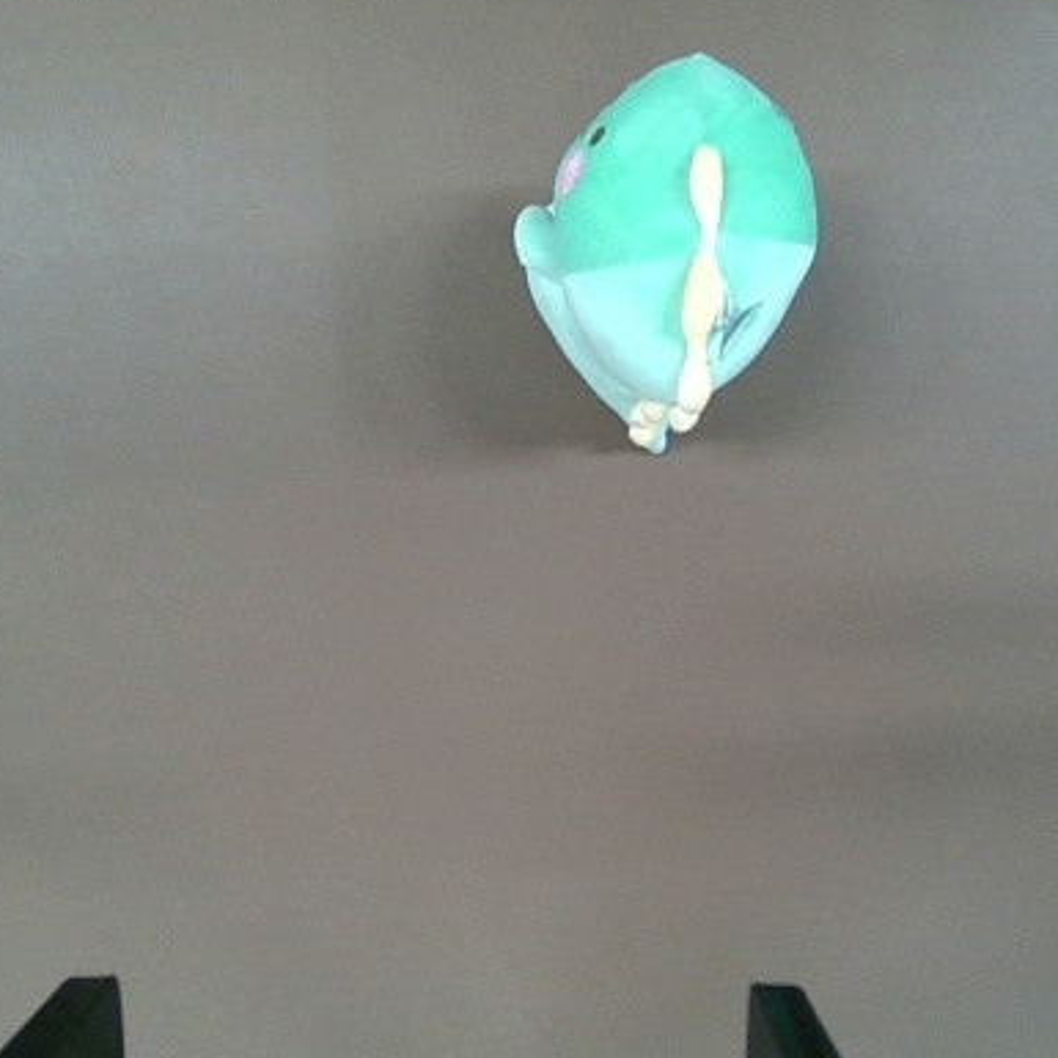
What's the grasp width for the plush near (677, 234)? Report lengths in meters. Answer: 0.107 m.
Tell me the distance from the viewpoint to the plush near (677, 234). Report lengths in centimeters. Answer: 38.6 cm.
